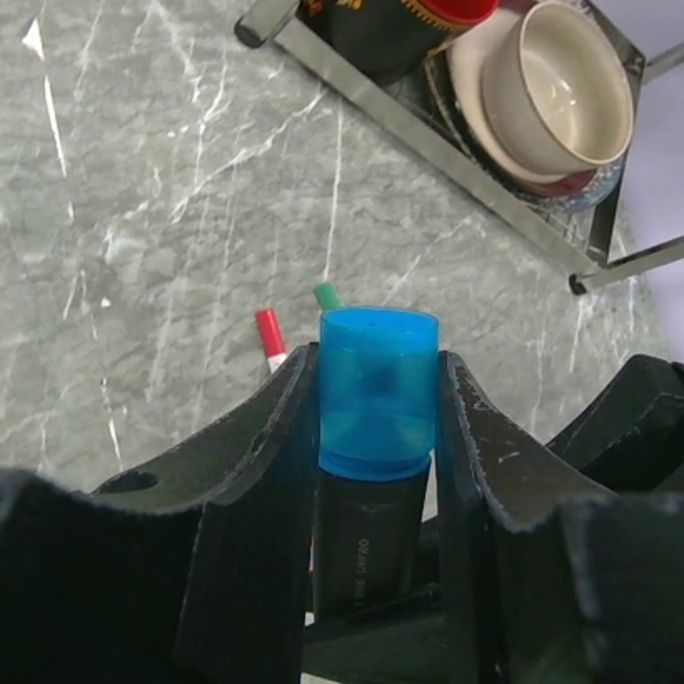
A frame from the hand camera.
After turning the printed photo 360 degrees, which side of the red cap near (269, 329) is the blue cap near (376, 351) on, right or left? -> right
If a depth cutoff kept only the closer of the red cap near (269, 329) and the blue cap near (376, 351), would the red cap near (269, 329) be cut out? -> yes
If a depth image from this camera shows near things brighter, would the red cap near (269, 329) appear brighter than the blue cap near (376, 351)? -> no
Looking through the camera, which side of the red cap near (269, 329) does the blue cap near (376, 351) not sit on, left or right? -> left
